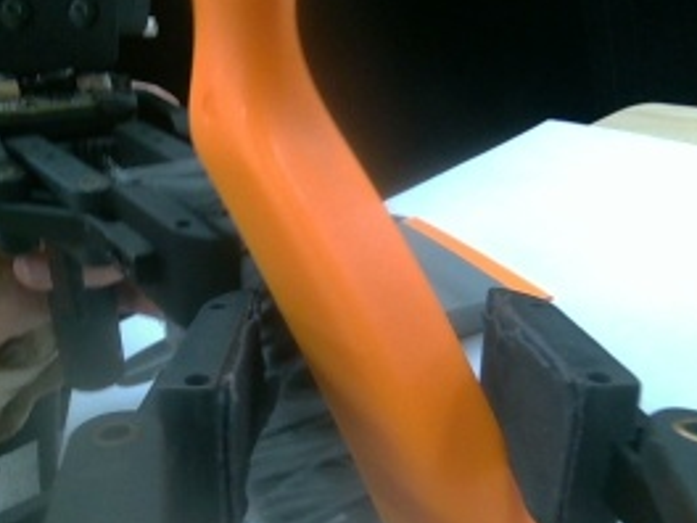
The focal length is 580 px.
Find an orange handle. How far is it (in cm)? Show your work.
Position in the image: (355, 294)
Edge pixels: (297, 338), (424, 279)
Span in pixels = sqrt((424 - 297)^2 + (338 - 279)^2) = 140 px
Physical span ≈ 2.2 cm
Distance from the camera = focal length * physical span / span in pixels = 580 * 2.2 / 140 = 9.1 cm
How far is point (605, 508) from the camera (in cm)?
7.1
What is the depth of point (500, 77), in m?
0.951
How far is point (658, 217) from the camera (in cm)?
35.7
